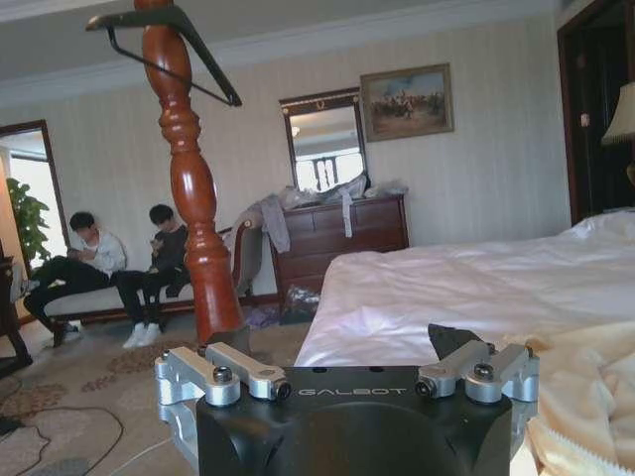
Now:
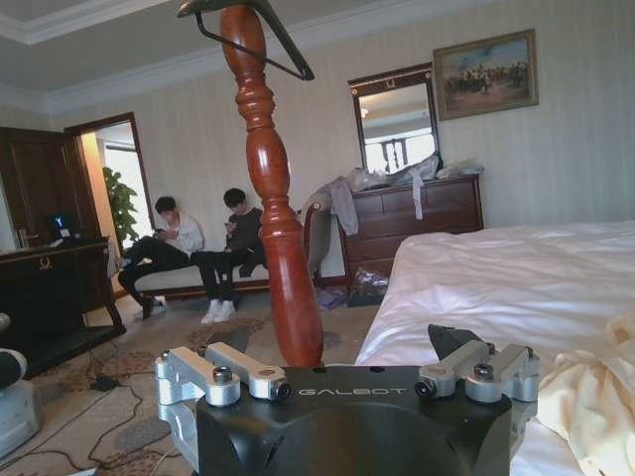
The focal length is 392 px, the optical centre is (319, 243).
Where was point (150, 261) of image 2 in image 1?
[63, 282]
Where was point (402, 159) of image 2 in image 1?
[332, 176]
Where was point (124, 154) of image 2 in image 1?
[33, 164]
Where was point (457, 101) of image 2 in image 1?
[383, 125]
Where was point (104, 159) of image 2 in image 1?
[9, 169]
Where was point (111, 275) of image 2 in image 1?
[15, 299]
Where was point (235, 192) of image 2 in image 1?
[162, 209]
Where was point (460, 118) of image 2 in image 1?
[386, 141]
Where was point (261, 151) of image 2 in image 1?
[186, 175]
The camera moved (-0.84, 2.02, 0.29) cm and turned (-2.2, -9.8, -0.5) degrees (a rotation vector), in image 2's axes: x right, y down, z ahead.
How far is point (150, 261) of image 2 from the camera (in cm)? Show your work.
In image 1: (63, 282)
Lens distortion: small
Corrected for the turn = (63, 282) rotated by (2.2, 9.8, 0.5) degrees = (150, 262)
Shift in y = 262 - 261 = 1 px, too small to triangulate
Estimated depth ~ 376.4 cm
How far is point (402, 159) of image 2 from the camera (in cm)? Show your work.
In image 1: (332, 176)
Lens distortion: small
Corrected for the turn = (332, 176) rotated by (2.2, 9.8, 0.5) degrees = (401, 159)
Shift in x = 401 - 402 = -1 px, too small to triangulate
Estimated depth ~ 359.4 cm
